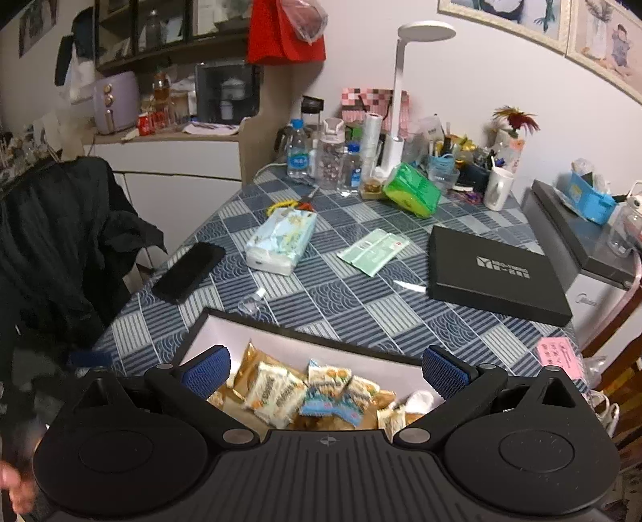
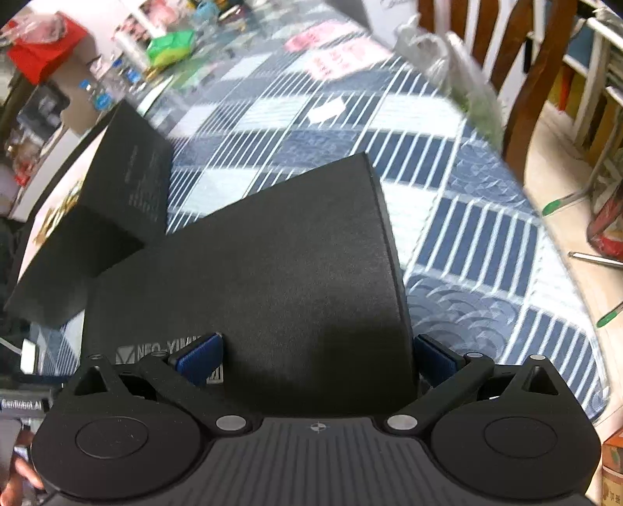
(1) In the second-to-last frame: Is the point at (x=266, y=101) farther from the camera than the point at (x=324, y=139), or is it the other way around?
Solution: point at (x=266, y=101)
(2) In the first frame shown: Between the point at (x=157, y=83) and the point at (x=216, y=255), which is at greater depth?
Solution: point at (x=157, y=83)
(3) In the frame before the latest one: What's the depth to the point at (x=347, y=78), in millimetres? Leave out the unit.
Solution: 969
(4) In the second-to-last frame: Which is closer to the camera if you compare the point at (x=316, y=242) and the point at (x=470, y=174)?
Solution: point at (x=316, y=242)
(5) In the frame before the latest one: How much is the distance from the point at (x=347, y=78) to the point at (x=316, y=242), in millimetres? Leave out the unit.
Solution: 775
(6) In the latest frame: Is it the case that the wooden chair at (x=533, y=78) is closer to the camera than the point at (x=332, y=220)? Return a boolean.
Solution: False
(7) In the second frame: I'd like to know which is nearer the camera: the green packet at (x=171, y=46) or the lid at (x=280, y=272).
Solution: lid
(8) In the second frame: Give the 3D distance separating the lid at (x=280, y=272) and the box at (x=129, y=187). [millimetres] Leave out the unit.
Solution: 221
